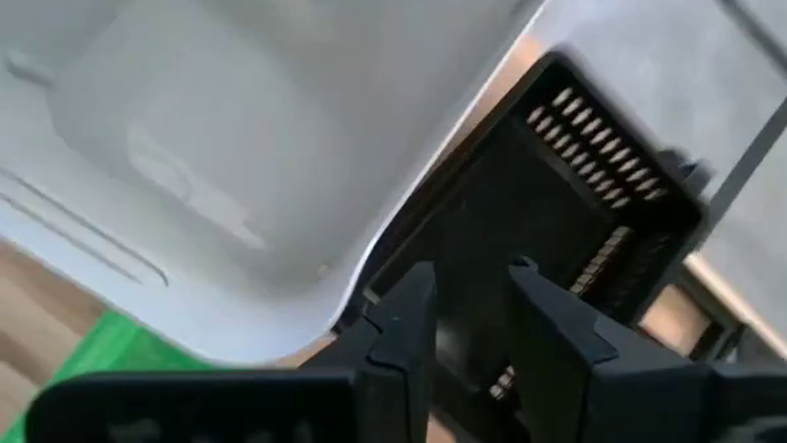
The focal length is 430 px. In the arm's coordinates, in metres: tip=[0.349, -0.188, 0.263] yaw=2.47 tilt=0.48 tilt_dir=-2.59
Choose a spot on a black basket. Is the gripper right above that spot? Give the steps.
Black basket: pixel (554, 191)
Going straight down, the gripper lands at: (420, 264)
Gap right in the image ~ 0.079 m
Gap up in the image ~ 0.039 m
Image right, in the arm's axes = (cos(yaw), sin(yaw)) = (cos(2.47), sin(2.47)) = (-0.783, 0.622)
Image up, in the arm's axes = (-sin(yaw), cos(yaw)) = (-0.622, -0.783)
Move = gap right * image right + gap up * image up = 0.079 * (-0.783, 0.622) + 0.039 * (-0.622, -0.783) = (-0.086, 0.019) m
Target = tip + move = (0.349, -0.188) + (-0.086, 0.019) = (0.263, -0.169) m
Length of the move = sqrt((-0.086)**2 + 0.019**2) = 0.088 m
Lined up (within 0.02 m)? 0.088 >= 0.02, so no
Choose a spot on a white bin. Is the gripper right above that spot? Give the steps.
White bin: pixel (236, 98)
Going straight down, the gripper lands at: (420, 264)
Gap right in the image ~ -0.080 m
Gap up in the image ~ 0.070 m
Image right, in the arm's axes = (cos(yaw), sin(yaw)) = (cos(2.47), sin(2.47)) = (-0.783, 0.622)
Image up, in the arm's axes = (-sin(yaw), cos(yaw)) = (-0.622, -0.783)
Move = gap right * image right + gap up * image up = -0.080 * (-0.783, 0.622) + 0.070 * (-0.622, -0.783) = (0.019, -0.105) m
Target = tip + move = (0.349, -0.188) + (0.019, -0.105) = (0.368, -0.293) m
Length of the move = sqrt(0.019**2 + (-0.105)**2) = 0.107 m
Lined up (within 0.02 m)? 0.107 >= 0.02, so no
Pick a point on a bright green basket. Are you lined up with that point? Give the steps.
Bright green basket: pixel (119, 348)
Going straight down, the gripper lands at: (420, 264)
Gap right in the image ~ -0.202 m
Gap up in the image ~ -0.069 m
Image right, in the arm's axes = (cos(yaw), sin(yaw)) = (cos(2.47), sin(2.47)) = (-0.783, 0.622)
Image up, in the arm's axes = (-sin(yaw), cos(yaw)) = (-0.622, -0.783)
Move = gap right * image right + gap up * image up = -0.202 * (-0.783, 0.622) + (-0.069) * (-0.622, -0.783) = (0.201, -0.072) m
Target = tip + move = (0.349, -0.188) + (0.201, -0.072) = (0.550, -0.260) m
Length of the move = sqrt(0.201**2 + (-0.072)**2) = 0.214 m
Lined up (within 0.02 m)? 0.214 >= 0.02, so no
